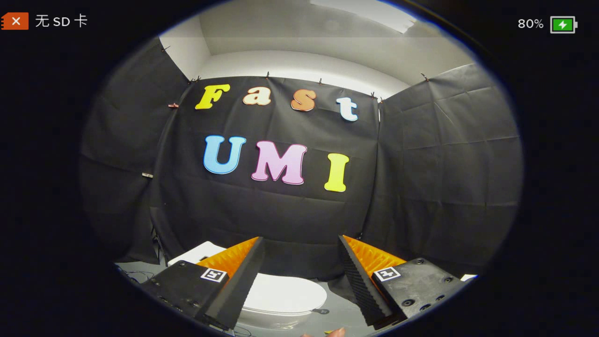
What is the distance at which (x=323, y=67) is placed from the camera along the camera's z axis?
1493 mm

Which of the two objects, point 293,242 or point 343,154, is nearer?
point 293,242

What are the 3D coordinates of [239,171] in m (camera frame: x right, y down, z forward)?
(-0.440, -0.027, 0.999)

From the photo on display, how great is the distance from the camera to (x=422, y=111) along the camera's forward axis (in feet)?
2.690

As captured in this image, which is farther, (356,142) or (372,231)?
(356,142)

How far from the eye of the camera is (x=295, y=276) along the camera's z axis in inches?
38.12

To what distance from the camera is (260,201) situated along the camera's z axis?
3.265 feet

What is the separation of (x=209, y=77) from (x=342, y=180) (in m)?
1.898

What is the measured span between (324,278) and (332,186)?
92.6 centimetres

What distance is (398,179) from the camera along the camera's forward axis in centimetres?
96.1

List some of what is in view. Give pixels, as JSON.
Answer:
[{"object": "square marker tag", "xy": [214, 274]}, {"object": "small dark fitting", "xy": [321, 311]}, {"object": "grey floor", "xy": [339, 311]}, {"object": "person", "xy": [334, 333]}]

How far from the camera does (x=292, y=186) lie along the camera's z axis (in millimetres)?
1052

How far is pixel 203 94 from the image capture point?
1.047m

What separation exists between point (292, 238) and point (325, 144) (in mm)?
840

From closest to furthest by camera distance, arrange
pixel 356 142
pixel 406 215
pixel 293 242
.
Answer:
pixel 406 215 < pixel 293 242 < pixel 356 142

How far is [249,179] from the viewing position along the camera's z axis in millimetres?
1005

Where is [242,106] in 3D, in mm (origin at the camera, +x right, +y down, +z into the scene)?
(-507, -655, 1090)

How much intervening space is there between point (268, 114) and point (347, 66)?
1676 millimetres
